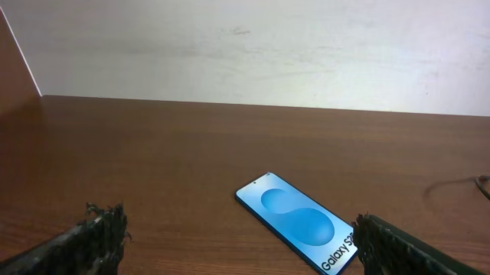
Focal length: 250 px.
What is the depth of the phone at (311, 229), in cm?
31.7
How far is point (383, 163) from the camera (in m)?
0.43
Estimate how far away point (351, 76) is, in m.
0.57
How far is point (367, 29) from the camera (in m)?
0.52
